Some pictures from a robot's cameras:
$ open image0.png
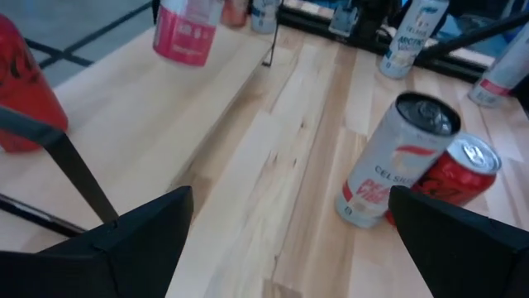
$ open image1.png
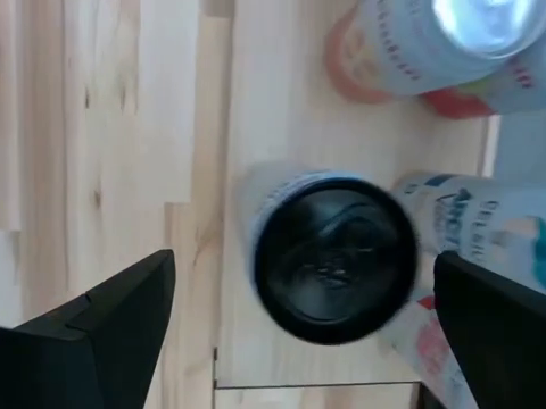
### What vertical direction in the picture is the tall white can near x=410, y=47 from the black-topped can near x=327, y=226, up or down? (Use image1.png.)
up

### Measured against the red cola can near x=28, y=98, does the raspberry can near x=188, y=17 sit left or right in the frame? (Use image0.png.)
right

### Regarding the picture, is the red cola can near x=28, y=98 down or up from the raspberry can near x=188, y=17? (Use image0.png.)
down

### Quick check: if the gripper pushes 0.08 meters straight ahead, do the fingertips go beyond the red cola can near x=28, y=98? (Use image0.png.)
nope

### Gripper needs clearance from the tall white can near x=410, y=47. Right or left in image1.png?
left

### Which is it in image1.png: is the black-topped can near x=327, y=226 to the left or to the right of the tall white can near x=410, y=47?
left

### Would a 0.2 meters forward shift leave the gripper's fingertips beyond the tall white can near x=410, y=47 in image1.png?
yep

